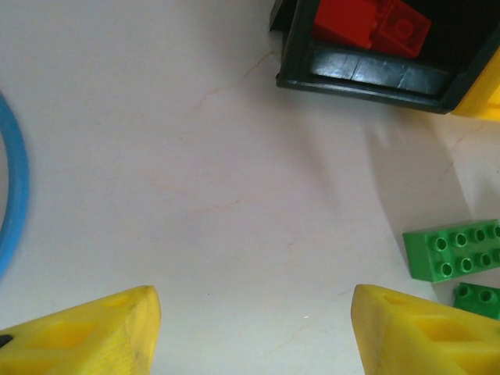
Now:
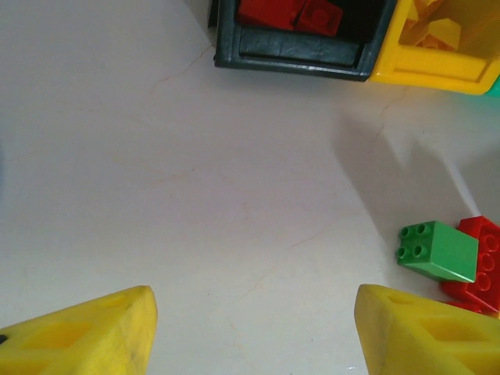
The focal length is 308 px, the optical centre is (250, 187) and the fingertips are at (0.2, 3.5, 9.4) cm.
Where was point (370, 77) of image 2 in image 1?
[453, 111]
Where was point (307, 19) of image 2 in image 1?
[388, 32]
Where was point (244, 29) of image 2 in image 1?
[317, 47]
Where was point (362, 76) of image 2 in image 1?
[444, 108]
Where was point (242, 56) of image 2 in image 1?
[310, 78]
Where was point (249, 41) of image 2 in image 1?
[321, 60]
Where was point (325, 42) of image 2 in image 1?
[409, 67]
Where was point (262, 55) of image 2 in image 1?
[333, 78]
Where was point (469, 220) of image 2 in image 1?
out of view
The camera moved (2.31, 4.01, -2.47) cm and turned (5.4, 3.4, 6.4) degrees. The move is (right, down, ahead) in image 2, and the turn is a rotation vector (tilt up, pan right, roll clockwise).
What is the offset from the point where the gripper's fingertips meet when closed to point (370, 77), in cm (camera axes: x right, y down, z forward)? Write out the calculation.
Match in image 1: (453, 111)
Lens distortion: small
Corrected for the turn = (453, 111) rotated by (-5.4, -3.4, -6.4) degrees = (416, 123)
Parallax in x = 416 − 370 = 46 px
Pixels from centre = 416 − 250 = 166 px
Depth = (focal length × move right − pixels from centre × move ahead) / parallax = (308 × 2.31 − 166 × (-2.47)) / 46 = (711.48 − (-410.02)) / 46 = 1121.5 / 46 = 24.4 cm
Right of the camera = (x − centre x) × depth / focal length = (370 − 250) × 24.4 / 308 = 9.5 cm
Down from the camera = (y − centre y) × depth / focal length = (77 − 187) × 24.4 / 308 = -8.7 cm
Offset = (right, down, depth) − fingertips = (9.5, -8.7, 24.4) − (0.2, 3.5, 9.4) = (9.3, -12.2, 15.0) cm
Is that point where the fingertips would close? no
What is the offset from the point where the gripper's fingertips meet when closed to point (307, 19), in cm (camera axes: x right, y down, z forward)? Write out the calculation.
Match in image 1: (388, 32)
Lens distortion: small
Corrected for the turn = (388, 32) rotated by (-5.4, -3.4, -6.4) degrees = (346, 57)
Parallax in x = 346 − 307 = 39 px
Pixels from centre = 346 − 250 = 96 px
Depth = (focal length × move right − pixels from centre × move ahead) / parallax = (308 × 2.31 − 96 × (-2.47)) / 39 = (711.48 − (-237.12)) / 39 = 948.6 / 39 = 24.3 cm
Right of the camera = (x − centre x) × depth / focal length = (307 − 250) × 24.3 / 308 = 4.5 cm
Down from the camera = (y − centre y) × depth / focal length = (19 − 187) × 24.3 / 308 = -13.3 cm
Offset = (right, down, depth) − fingertips = (4.5, -13.3, 24.3) − (0.2, 3.5, 9.4) = (4.3, -16.8, 14.9) cm
Is that point where the fingertips would close? no
